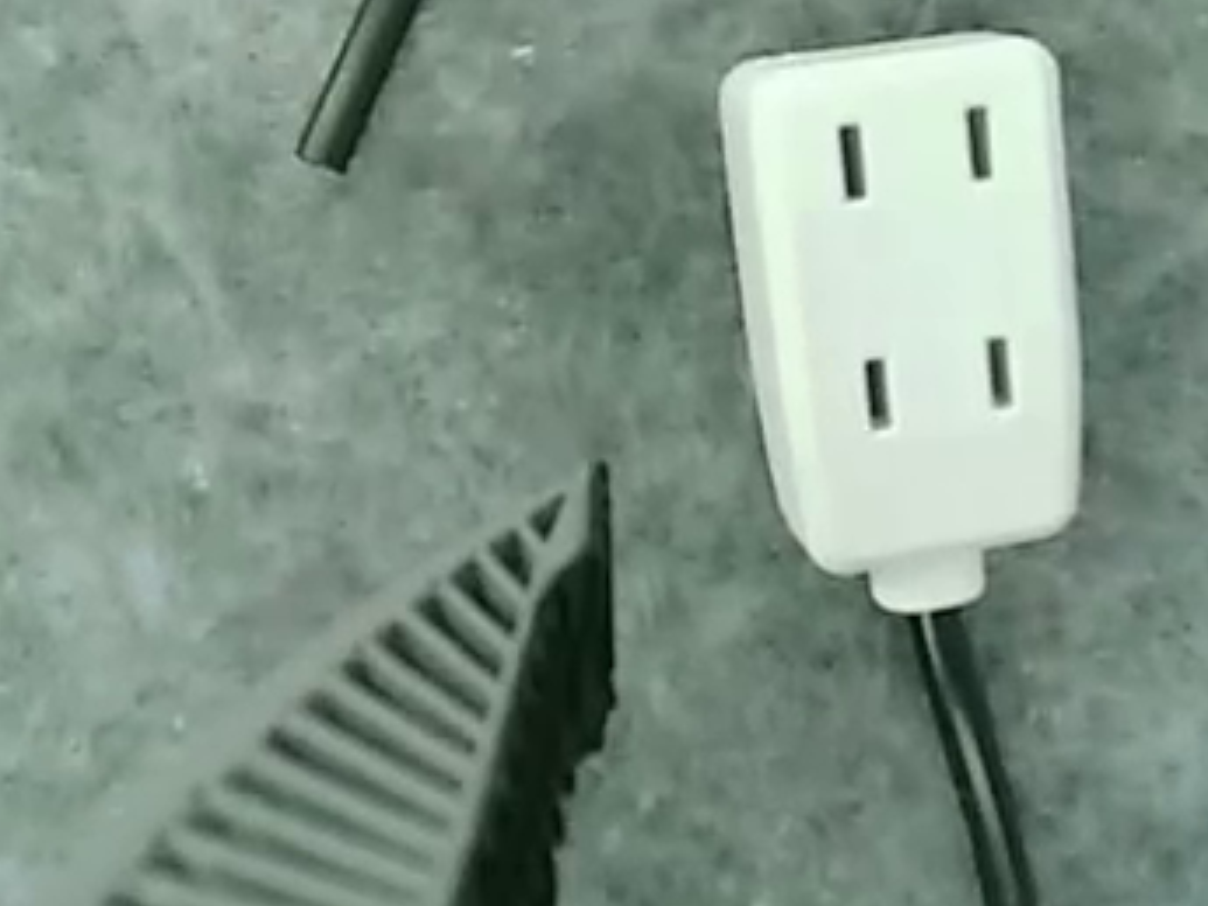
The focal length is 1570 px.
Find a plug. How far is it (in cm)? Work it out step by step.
Position in the image: (894, 166)
Edge pixels: (885, 44), (932, 609)
Span in the image = sqrt((932 - 885)**2 + (609 - 44)**2) = 567 px
True span ~ 5.7 cm
Distance = focal length * true span / span in the image = 1570 * 5.7 / 567 = 15.8 cm
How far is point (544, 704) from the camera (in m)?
0.103
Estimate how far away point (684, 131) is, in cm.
16.4
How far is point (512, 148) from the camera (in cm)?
16.1
